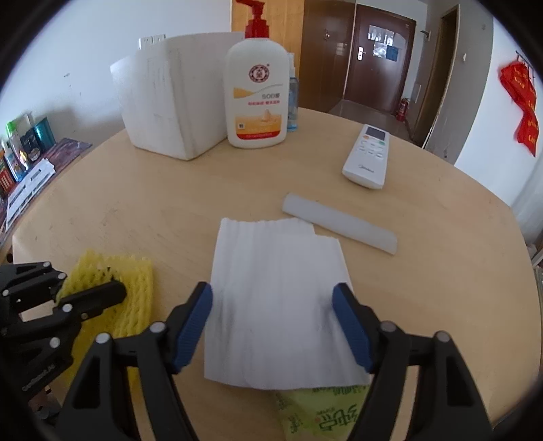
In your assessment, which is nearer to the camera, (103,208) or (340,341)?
(340,341)

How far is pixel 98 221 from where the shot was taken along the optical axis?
0.576 feet

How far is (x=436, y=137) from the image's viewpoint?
4.373 ft

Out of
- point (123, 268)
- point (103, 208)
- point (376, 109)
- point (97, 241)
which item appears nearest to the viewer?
point (123, 268)

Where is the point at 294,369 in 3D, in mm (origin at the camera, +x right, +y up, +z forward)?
(11, -71, 89)

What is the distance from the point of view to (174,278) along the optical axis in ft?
0.467

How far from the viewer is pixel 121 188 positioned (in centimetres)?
21.1

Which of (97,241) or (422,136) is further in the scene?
(422,136)

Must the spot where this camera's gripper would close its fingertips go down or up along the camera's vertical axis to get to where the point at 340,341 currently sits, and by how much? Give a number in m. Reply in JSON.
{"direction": "down", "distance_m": 0.024}

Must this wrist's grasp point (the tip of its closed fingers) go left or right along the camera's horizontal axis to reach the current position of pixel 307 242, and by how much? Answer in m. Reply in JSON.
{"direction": "right", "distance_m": 0.027}

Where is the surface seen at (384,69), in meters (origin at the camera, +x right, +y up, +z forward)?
(1.906, 2.745, 2.330)

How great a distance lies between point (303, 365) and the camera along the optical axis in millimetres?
90

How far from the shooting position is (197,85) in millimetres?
181

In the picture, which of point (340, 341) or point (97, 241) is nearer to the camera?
point (340, 341)

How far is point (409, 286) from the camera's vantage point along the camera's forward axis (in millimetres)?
140

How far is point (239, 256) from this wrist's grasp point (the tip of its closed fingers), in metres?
0.036

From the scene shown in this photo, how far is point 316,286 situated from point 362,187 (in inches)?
5.48

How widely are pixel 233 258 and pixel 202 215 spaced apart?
62 millimetres

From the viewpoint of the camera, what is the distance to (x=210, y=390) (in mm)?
94

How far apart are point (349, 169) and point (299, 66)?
1.463 meters

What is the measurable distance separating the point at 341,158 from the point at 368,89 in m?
3.834

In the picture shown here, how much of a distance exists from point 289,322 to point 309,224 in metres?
0.087

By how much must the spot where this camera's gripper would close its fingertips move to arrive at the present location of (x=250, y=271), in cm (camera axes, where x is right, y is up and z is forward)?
(-1.6, 0.9, 1.0)

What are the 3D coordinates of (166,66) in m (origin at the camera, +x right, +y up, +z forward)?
(-0.107, 0.167, 0.140)

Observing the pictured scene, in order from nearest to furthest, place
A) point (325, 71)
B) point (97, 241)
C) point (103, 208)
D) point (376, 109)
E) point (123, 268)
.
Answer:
point (123, 268) < point (97, 241) < point (103, 208) < point (325, 71) < point (376, 109)

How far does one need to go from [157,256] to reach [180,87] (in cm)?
17.3

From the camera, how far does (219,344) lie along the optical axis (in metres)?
0.106
